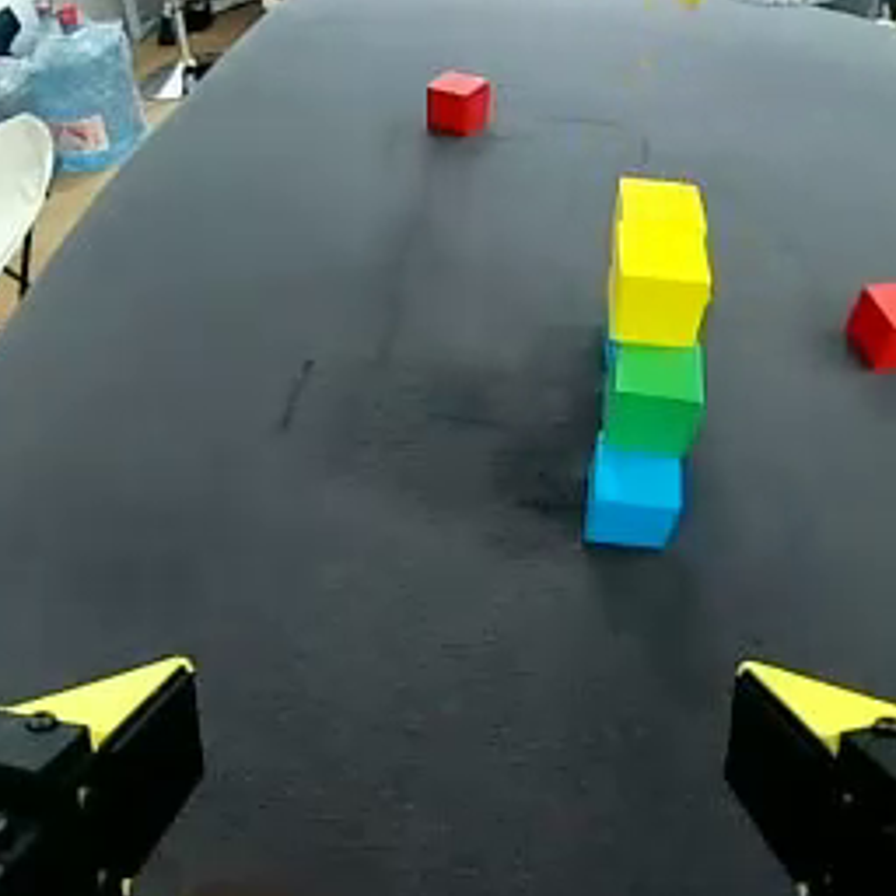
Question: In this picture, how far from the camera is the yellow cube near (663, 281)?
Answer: About 9.1 in.

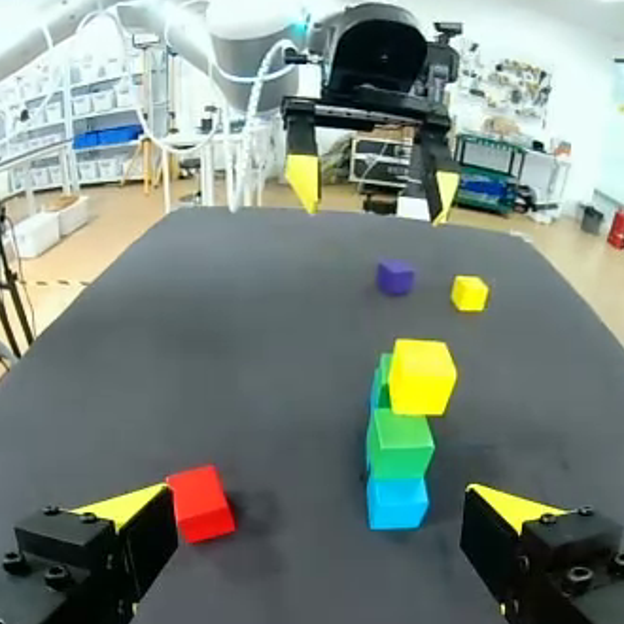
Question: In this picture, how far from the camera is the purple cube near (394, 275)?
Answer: About 17.3 in.

